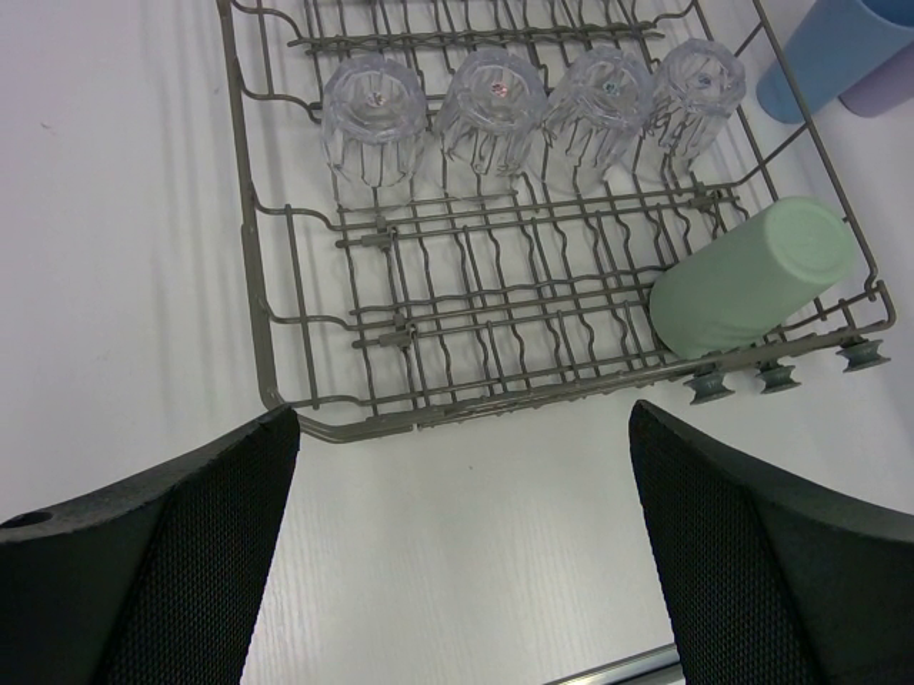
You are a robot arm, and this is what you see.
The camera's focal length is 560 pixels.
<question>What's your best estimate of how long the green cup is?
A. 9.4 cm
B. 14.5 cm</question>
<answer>B. 14.5 cm</answer>
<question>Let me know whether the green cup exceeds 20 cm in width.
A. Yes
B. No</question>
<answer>B. No</answer>
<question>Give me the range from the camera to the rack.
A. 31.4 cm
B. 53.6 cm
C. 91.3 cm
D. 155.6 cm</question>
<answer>A. 31.4 cm</answer>
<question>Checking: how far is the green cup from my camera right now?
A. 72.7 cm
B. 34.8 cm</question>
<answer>B. 34.8 cm</answer>
